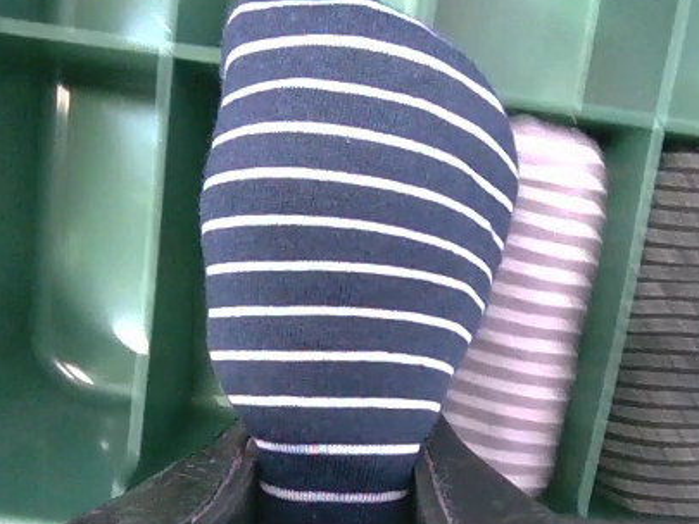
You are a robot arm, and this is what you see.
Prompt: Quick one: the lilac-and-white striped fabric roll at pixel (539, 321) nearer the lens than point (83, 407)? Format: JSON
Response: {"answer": true}

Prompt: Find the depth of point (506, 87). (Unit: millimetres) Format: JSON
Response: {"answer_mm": 230}

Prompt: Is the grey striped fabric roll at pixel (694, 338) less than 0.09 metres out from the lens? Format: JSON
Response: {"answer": false}

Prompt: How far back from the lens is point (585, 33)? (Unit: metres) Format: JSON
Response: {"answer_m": 0.229}

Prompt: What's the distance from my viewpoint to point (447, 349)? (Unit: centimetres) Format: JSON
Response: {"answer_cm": 10.4}

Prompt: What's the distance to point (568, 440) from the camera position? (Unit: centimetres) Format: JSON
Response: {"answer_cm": 18.3}

